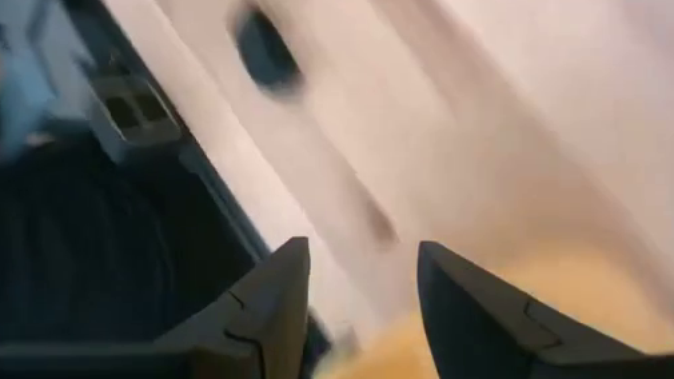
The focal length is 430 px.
From where the camera stands, is the spot at pixel (465,84) or the spot at pixel (651,122) closer?
The spot at pixel (651,122)
Checking: how far is the spot at pixel (514,156) from my camera right now? In cm, please.
19.9 centimeters
What's the z-distance of the spot at pixel (365,38) from the camera? In cm, please.
22.2 centimeters
If I'm looking through this camera, how far away is the spot at pixel (633,159)? In cm, please.
17.5 centimeters
Of the spot at pixel (345,340) and the spot at pixel (631,79), which one is farther from the camera?
The spot at pixel (345,340)
